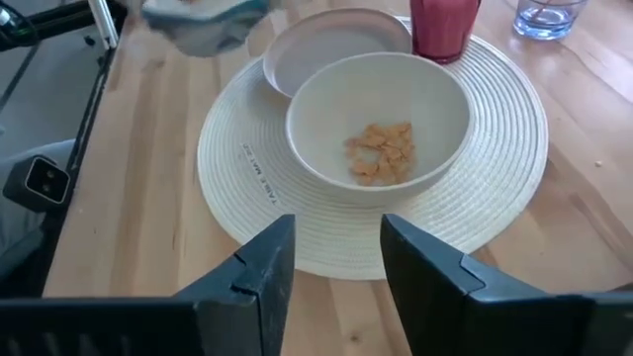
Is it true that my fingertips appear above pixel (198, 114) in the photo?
No.
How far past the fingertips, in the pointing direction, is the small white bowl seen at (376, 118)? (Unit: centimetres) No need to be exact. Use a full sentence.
The remaining forward travel before the fingers are even with the small white bowl seen at (376, 118) is 24 cm.
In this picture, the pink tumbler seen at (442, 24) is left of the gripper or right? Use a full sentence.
Compared with the jaws, the pink tumbler seen at (442, 24) is off to the right.
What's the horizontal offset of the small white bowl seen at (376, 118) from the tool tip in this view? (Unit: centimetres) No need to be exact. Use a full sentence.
Seen from the wrist camera, the small white bowl seen at (376, 118) is offset from the fingertips by 5 cm to the right.
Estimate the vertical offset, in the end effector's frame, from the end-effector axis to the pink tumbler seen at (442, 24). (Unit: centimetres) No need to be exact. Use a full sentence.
The gripper's vertical error to the pink tumbler seen at (442, 24), expressed in its own frame, is 9 cm up.
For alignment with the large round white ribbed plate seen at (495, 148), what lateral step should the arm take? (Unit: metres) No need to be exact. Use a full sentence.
The left/right displacement of the large round white ribbed plate seen at (495, 148) relative to the tool tip is 0.16 m to the right.
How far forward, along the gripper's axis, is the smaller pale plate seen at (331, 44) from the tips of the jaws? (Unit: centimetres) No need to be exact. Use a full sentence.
Along the tool axis, the smaller pale plate seen at (331, 44) sits beyond the tool tip by 38 cm.
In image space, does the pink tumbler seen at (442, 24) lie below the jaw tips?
No.
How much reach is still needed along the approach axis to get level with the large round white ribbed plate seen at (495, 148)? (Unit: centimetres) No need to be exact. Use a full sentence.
Projected onto the approach axis, the distance from the fingertips to the large round white ribbed plate seen at (495, 148) comes to 20 cm.
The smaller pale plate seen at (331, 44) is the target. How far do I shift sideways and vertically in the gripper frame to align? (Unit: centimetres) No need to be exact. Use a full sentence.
To center the smaller pale plate seen at (331, 44) on the tool axis, the gripper moves 1 cm to the right and 7 cm up.
